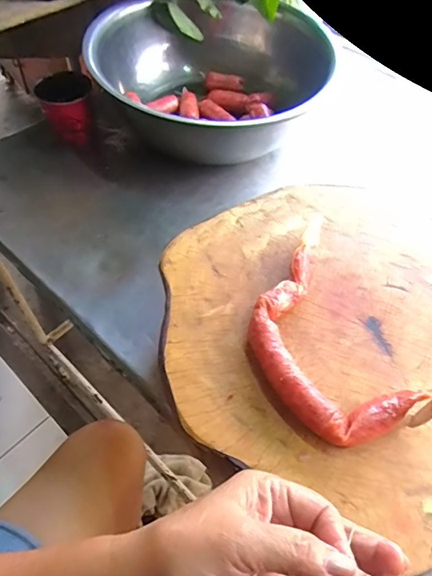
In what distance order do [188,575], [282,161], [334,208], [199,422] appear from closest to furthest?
[188,575] < [199,422] < [334,208] < [282,161]

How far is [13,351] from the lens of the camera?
1.186 metres

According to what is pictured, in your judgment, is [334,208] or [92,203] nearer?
[334,208]

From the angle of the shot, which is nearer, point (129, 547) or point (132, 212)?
point (129, 547)

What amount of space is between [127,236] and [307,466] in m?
0.381

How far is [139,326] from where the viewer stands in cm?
51.7

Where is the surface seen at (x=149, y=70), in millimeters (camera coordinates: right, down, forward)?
(-113, -368, 744)

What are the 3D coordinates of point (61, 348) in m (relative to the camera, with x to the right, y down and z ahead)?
(-0.451, 0.176, 1.267)

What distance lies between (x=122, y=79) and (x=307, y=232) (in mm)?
452

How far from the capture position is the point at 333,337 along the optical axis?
421 millimetres

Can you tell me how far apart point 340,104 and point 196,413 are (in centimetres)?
58.2

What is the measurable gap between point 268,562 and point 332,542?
0.143 ft

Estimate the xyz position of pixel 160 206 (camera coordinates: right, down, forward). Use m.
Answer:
(-0.082, -0.120, 0.645)

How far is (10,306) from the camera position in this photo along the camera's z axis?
4.518 ft

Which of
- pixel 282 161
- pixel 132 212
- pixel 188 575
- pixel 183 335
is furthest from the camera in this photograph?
pixel 282 161

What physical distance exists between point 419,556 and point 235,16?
2.670ft

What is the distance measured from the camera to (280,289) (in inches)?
16.38

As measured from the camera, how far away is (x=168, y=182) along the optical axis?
26.82 inches

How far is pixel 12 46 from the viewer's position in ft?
2.557

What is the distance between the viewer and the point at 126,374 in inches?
20.05

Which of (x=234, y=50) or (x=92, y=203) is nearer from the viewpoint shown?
(x=92, y=203)

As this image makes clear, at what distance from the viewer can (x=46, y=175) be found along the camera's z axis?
2.192 feet

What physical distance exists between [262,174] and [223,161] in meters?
0.074
